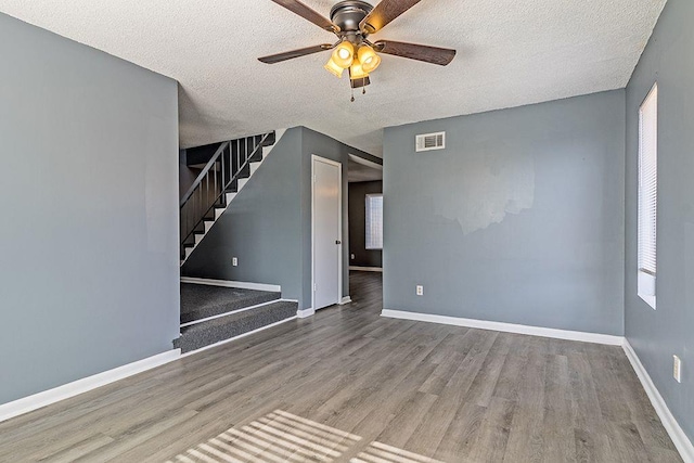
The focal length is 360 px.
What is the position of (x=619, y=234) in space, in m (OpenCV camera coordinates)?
(2.65, 0.03, 3.47)

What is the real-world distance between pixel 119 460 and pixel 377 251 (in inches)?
322

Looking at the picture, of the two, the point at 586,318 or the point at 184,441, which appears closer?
the point at 184,441

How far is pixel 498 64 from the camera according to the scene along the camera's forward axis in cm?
290

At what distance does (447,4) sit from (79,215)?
9.18 feet

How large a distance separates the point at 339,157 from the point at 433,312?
8.71ft

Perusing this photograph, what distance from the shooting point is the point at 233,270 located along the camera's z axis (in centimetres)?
530

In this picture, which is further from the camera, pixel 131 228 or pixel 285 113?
pixel 285 113

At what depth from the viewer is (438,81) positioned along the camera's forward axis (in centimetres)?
326

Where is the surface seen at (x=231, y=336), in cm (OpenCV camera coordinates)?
(-120, 110, 373)

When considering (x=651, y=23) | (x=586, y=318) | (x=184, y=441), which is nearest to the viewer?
(x=184, y=441)

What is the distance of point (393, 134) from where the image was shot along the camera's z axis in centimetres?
473

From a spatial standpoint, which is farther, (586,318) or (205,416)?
(586,318)

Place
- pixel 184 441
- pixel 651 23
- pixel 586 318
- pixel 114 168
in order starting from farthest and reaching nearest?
pixel 586 318, pixel 114 168, pixel 651 23, pixel 184 441

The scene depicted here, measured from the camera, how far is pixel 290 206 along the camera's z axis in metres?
4.79

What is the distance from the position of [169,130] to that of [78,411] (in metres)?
2.22

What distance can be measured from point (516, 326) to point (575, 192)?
1.55 metres

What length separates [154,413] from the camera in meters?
2.24

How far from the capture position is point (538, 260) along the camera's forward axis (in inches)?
151

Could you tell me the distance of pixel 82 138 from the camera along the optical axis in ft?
8.41

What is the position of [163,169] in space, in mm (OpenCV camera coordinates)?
(-1588, -534, 3094)

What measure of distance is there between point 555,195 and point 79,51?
4.36 meters

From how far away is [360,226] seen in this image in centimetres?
1000
